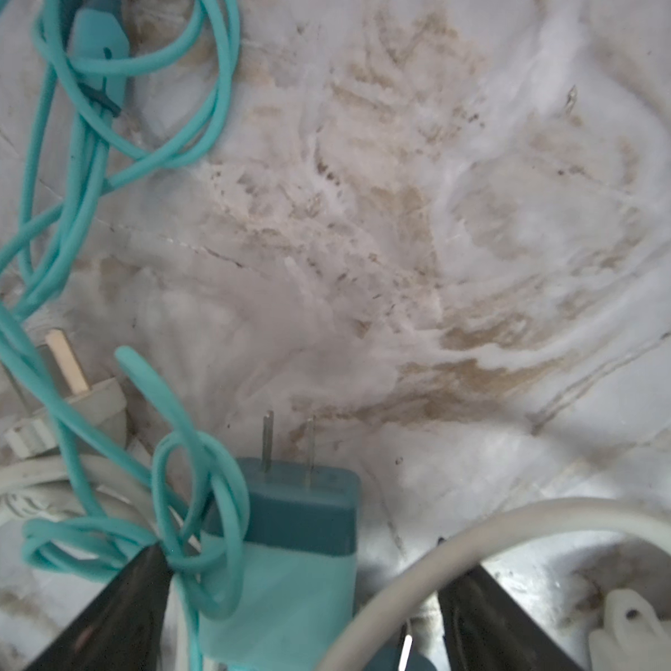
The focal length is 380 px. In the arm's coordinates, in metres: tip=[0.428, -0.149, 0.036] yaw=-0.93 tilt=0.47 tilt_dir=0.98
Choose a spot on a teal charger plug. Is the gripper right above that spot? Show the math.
Teal charger plug: pixel (291, 616)
Going straight down, the gripper lands at: (302, 561)
Gap right in the picture ~ -0.001 m
Gap up in the picture ~ -0.010 m
Picture right, in the arm's axes = (cos(yaw), sin(yaw)) = (cos(-0.93), sin(-0.93)) = (0.598, -0.802)
Picture up, in the arm's axes = (-sin(yaw), cos(yaw)) = (0.802, 0.598)
Move = gap right * picture right + gap up * picture up = -0.001 * (0.598, -0.802) + (-0.010) * (0.802, 0.598) = (-0.009, -0.005) m
New position = tip + move = (0.428, -0.149) + (-0.009, -0.005) = (0.419, -0.154) m
Length of the move = sqrt((-0.009)**2 + (-0.005)**2) = 0.010 m
Lined up (within 0.02 m)? 0.010 < 0.02, so yes
